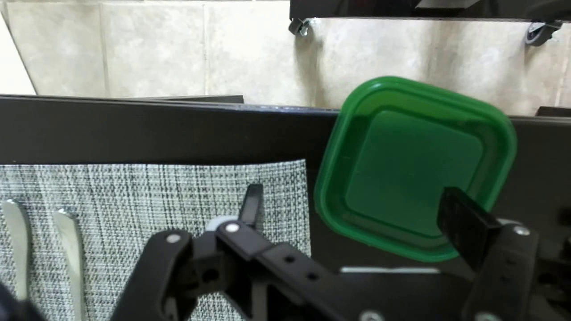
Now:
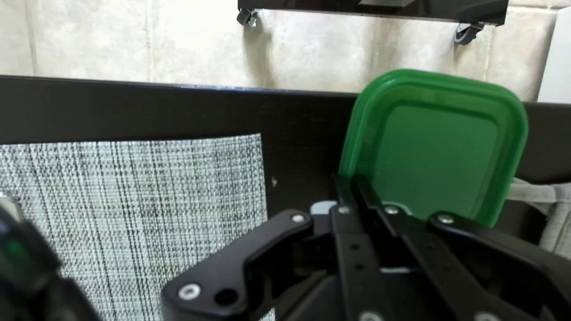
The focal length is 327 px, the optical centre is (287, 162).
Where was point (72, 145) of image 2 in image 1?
[124, 167]
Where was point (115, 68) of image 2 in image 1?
[174, 80]
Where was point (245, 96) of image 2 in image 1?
[288, 118]
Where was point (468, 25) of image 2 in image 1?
[542, 24]
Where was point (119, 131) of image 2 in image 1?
[170, 153]
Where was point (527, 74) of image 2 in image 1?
out of view
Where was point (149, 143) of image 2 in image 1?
[194, 167]
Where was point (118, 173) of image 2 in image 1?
[165, 195]
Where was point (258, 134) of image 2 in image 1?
[303, 160]
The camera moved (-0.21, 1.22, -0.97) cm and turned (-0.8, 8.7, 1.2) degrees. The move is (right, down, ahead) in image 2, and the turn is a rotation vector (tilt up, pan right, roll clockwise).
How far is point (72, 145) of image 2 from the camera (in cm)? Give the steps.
Same point in image 1: (124, 167)
Lens distortion: small
Without the rotation = (124, 167) rotated by (0.8, -8.7, -1.2) degrees = (57, 167)
Shift in y = 167 - 145 = 22 px
Pixels from centre = 167 - 162 = 5 px
Depth = (focal length × move down - pixels from centre × move ahead) / shift = (327 × 1.22 - 5 × (-0.97)) / 22 = (398.94 - (-4.85)) / 22 = 403.79 / 22 = 18.4 cm
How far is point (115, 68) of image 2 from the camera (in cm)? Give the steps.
Same point in image 1: (174, 80)
Lens distortion: small
Without the rotation = (174, 80) rotated by (0.8, -8.7, -1.2) degrees = (112, 72)
Shift in y = 72 - 68 = 4 px, too small to triangulate
Depth ≈ 88.7 cm
